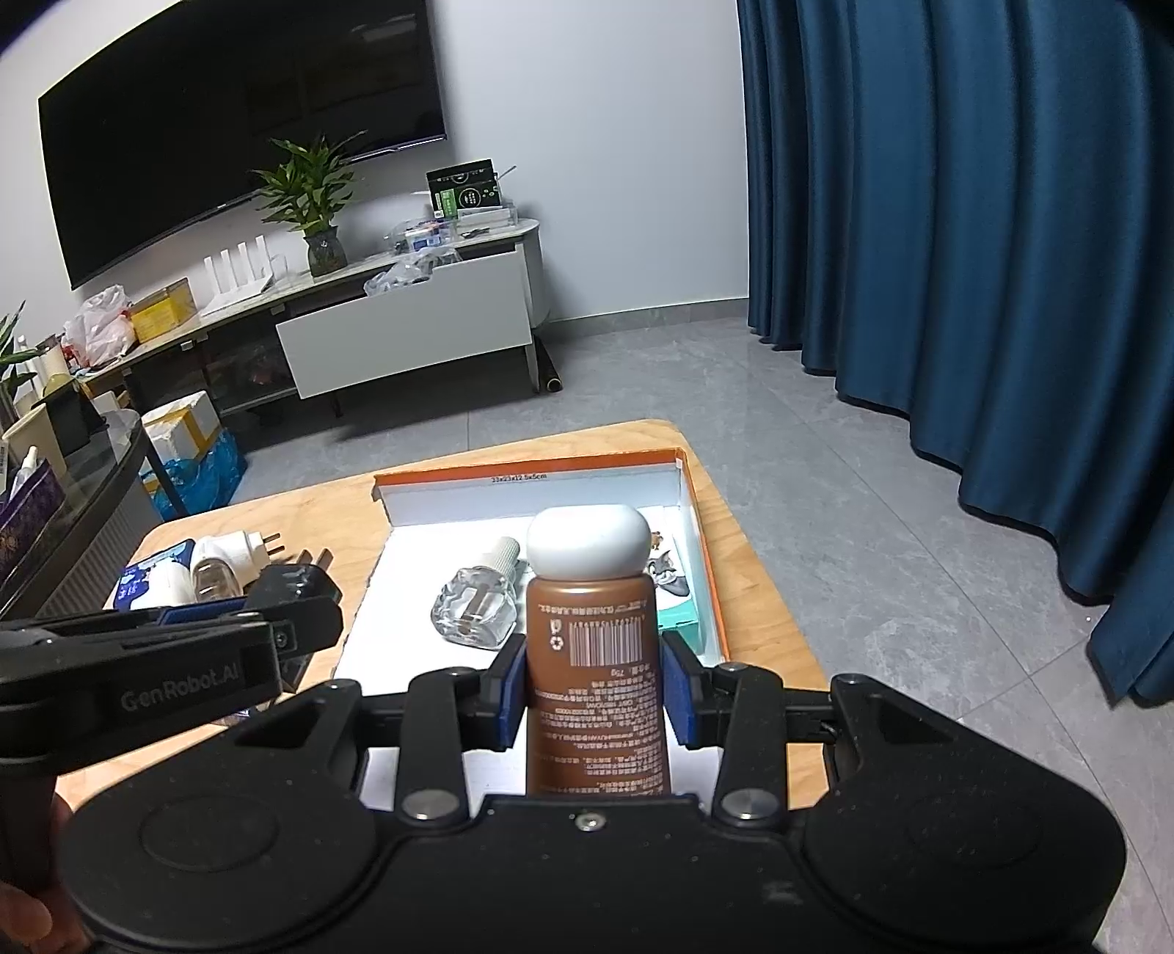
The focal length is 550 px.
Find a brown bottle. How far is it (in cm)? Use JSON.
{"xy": [596, 661], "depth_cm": 11.9}
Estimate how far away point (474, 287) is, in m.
1.167
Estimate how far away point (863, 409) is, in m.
1.264
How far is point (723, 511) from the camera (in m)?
0.384
